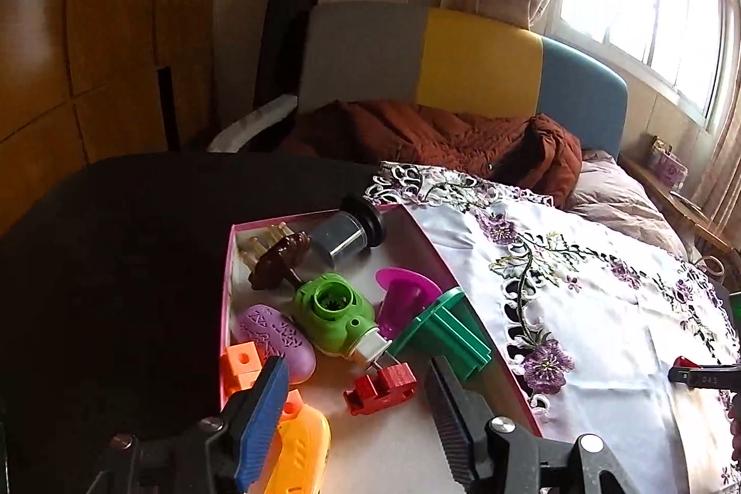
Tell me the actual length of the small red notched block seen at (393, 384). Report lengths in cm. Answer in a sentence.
I'd put the small red notched block seen at (393, 384) at 4.6 centimeters.
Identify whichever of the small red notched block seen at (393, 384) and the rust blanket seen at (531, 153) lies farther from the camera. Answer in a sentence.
The rust blanket is the more distant one.
